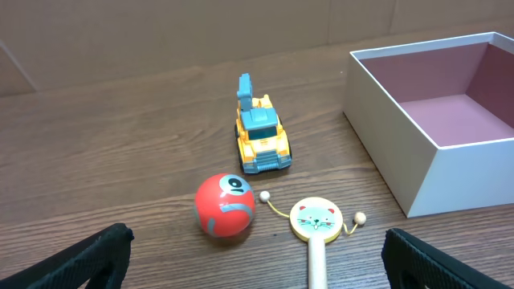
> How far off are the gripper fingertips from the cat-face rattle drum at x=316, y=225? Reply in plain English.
The cat-face rattle drum at x=316, y=225 lies roughly 16.7 cm from the fingertips.
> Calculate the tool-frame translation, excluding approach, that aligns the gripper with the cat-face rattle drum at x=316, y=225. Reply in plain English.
The sideways and vertical offset from the gripper's axis to the cat-face rattle drum at x=316, y=225 is 5.6 cm to the right and 10.4 cm down.
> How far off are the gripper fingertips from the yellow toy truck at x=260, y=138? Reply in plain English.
The yellow toy truck at x=260, y=138 lies roughly 20.3 cm from the fingertips.
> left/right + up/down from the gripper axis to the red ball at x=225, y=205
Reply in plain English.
Aligning the claw with the red ball at x=225, y=205 in gripper coordinates takes 2.8 cm to the left and 7.4 cm down.
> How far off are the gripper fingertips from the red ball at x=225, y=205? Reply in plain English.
The red ball at x=225, y=205 lies roughly 13.4 cm from the fingertips.
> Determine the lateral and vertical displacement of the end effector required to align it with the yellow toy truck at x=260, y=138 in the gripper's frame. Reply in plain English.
In the gripper frame, pointing the fingers straight at the yellow toy truck at x=260, y=138 calls for a shift of 0.3 cm to the right and 5.1 cm down.
